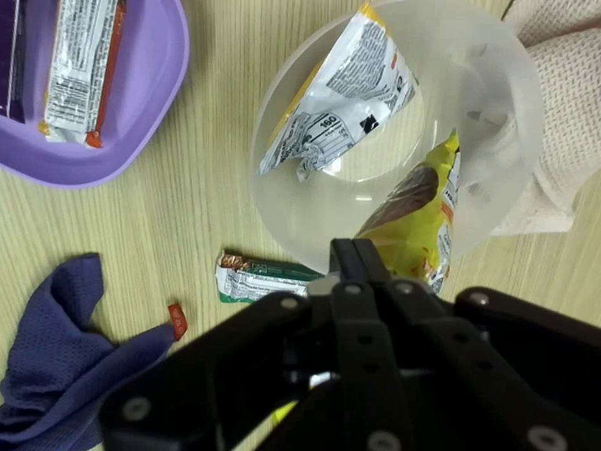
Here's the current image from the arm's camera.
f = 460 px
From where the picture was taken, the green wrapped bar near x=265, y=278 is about 422 mm away.
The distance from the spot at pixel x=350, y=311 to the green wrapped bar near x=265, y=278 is 313 mm.
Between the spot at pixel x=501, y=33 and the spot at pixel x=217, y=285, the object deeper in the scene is the spot at pixel x=217, y=285.
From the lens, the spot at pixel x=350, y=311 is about 113 mm away.
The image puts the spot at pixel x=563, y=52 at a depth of 330 mm.
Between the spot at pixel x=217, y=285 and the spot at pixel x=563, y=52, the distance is 338 mm.
